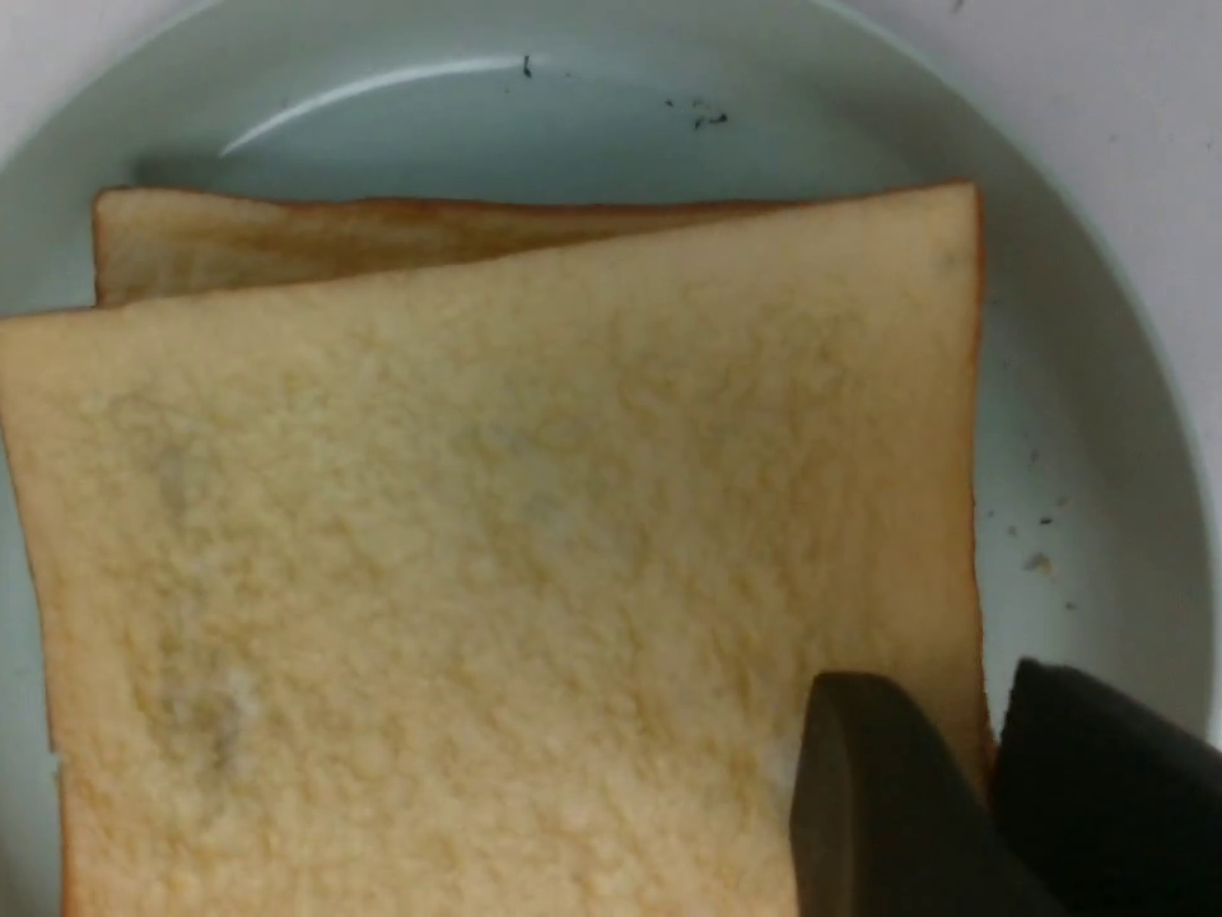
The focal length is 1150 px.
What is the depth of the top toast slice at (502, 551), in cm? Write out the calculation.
Physical size ≈ 11.0 cm
Edges: (28, 554), (972, 550)
Size in the image = √((972 - 28)² + (554 - 550)²) = 944 px
Distance from the camera = focal length · physical size / size in the image = 1150 · 11.0 / 944 = 13.4 cm
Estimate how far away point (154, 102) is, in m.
0.169
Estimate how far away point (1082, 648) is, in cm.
16.2
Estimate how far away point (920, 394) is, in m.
0.125
